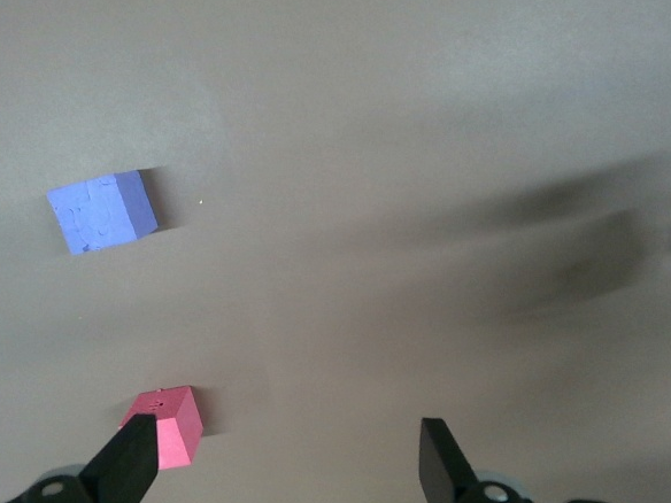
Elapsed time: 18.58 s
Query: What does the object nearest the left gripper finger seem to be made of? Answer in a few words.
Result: Painted wood or foam
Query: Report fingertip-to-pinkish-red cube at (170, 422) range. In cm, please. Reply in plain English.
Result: roughly 32.3 cm
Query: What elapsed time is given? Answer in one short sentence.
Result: The elapsed time is 18.58 s.
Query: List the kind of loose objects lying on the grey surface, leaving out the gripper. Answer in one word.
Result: Blocks
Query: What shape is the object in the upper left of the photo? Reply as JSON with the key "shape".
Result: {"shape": "cube"}
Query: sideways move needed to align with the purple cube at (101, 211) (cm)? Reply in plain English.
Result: Approximately 17.5 cm to the left.
